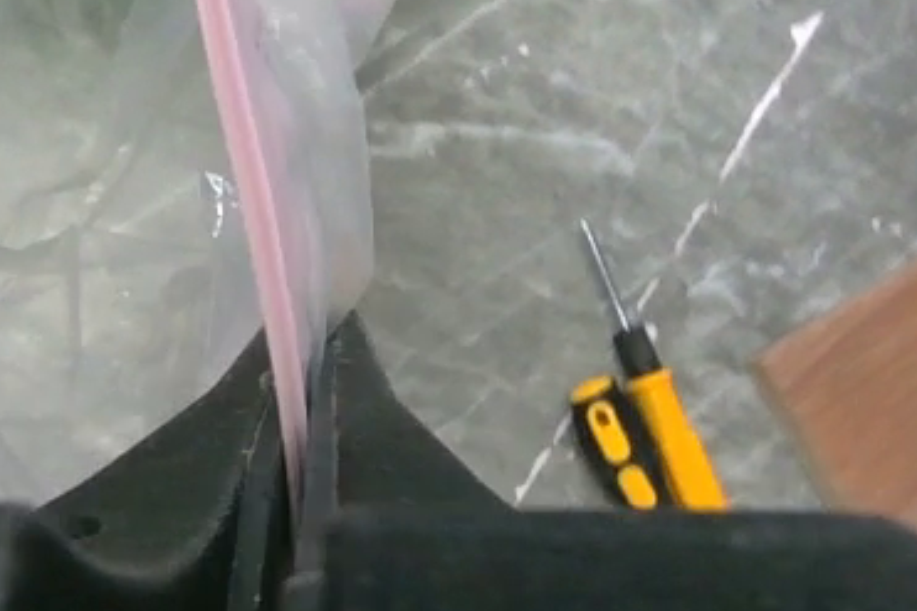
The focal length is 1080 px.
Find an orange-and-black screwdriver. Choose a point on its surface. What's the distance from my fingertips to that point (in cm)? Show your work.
Where the fingertips would meet: at (314, 328), depth ≈ 14.9 cm
Orange-and-black screwdriver: at (646, 456), depth ≈ 40.3 cm
Forward = object depth - fingertip depth = 40.3 - 14.9 = 25.4 cm
Right of the fingertips ≈ 11.5 cm
Down from the fingertips ≈ 8.0 cm
Distance = sqrt(forward^2 + right^2 + down^2) = sqrt(25.4^2 + 11.5^2 + 8.0^2) = 29.0 cm
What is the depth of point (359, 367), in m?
0.117
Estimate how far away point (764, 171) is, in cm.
46.5
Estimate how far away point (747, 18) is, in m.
0.483
